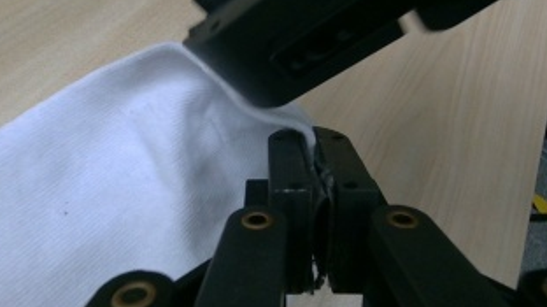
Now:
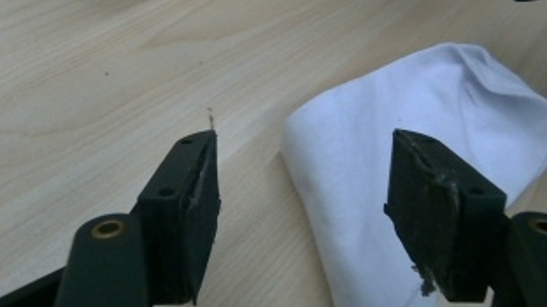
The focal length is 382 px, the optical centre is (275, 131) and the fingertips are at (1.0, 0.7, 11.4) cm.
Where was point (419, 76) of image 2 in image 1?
[118, 108]
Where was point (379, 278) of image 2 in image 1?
out of view
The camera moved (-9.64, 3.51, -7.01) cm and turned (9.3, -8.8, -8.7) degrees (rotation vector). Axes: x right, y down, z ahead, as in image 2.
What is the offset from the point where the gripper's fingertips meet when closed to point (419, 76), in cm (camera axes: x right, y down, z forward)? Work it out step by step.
Same point in image 1: (118, 108)
Lens distortion: small
Corrected for the turn = (118, 108) rotated by (-9.3, 8.8, 8.7) degrees = (183, 152)
Disparity in x = 183 - 419 = -236 px
Pixels from centre = 183 - 275 = -92 px
Depth = (focal length * move right - pixels from centre * move ahead) / disparity = (382 * (-9.64) - (-92) * (-7.01)) / (-236) = (-3682.48 - 644.92) / (-236) = -4327.4 / (-236) = 18.3 cm
Right of the camera = (x - centre x) * depth / focal length = (419 - 275) * 18.3 / 382 = 6.9 cm
Down from the camera = (y - centre y) * depth / focal length = (76 - 131) * 18.3 / 382 = -2.6 cm
Offset = (right, down, depth) - fingertips = (6.9, -2.6, 18.3) - (1.0, 0.7, 11.4) = (5.9, -3.3, 6.9) cm
Is that point where the fingertips would close? no
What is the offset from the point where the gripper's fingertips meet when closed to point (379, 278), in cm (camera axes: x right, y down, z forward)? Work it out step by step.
Same point in image 1: out of view, so can't triangulate
Depth by eye: about 13.4 cm
Right of the camera = (x - centre x) * depth / focal length = (379 - 275) * 13.4 / 382 = 3.6 cm
Down from the camera = (y - centre y) * depth / focal length = (278 - 131) * 13.4 / 382 = 5.2 cm
Offset = (right, down, depth) - fingertips = (3.6, 5.2, 13.4) - (1.0, 0.7, 11.4) = (2.6, 4.5, 2.0) cm
Is that point where the fingertips would close? no
